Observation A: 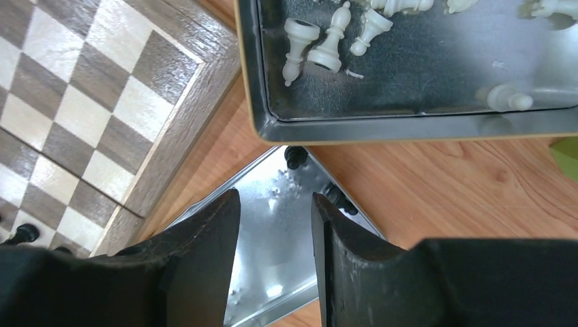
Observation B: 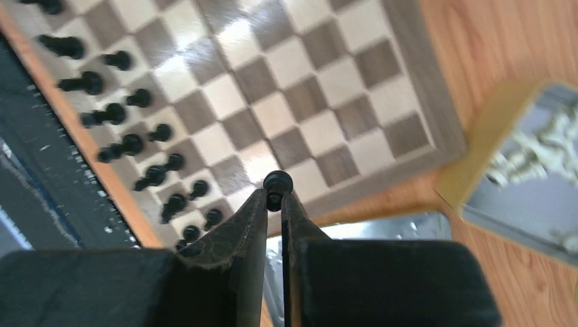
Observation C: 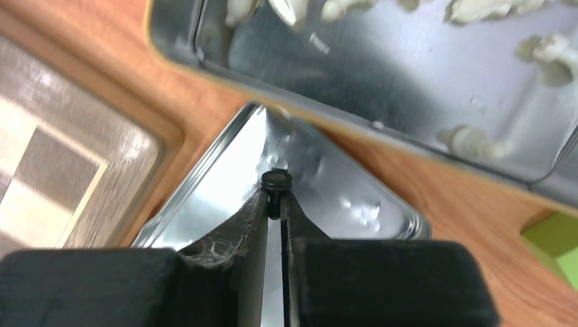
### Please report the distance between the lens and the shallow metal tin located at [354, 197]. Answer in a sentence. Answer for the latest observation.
The image puts the shallow metal tin located at [354, 197] at a depth of 6.2 in.

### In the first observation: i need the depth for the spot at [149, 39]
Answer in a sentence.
From the lens, the spot at [149, 39] is about 6.4 in away.

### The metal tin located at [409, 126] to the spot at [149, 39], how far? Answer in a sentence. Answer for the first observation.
A string stretched from the metal tin located at [409, 126] to the spot at [149, 39] would measure 6.0 in.

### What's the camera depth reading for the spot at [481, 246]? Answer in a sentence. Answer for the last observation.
The distance between the lens and the spot at [481, 246] is 6.5 in.

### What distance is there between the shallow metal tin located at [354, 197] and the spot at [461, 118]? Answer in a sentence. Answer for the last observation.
The shallow metal tin located at [354, 197] and the spot at [461, 118] sit about 2.6 in from each other.

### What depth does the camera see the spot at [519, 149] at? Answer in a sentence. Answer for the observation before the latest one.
The spot at [519, 149] lies at roughly 9.7 in from the camera.

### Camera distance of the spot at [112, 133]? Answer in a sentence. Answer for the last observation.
The camera is separated from the spot at [112, 133] by 5.0 in.

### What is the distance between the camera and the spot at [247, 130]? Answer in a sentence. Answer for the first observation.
The spot at [247, 130] has a depth from the camera of 8.0 in.

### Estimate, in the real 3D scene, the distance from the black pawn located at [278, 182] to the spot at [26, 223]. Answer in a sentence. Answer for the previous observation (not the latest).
Between the black pawn located at [278, 182] and the spot at [26, 223], the distance is 13.2 in.

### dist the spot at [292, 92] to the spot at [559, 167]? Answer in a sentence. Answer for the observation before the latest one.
From the spot at [292, 92] to the spot at [559, 167] it is 9.1 in.

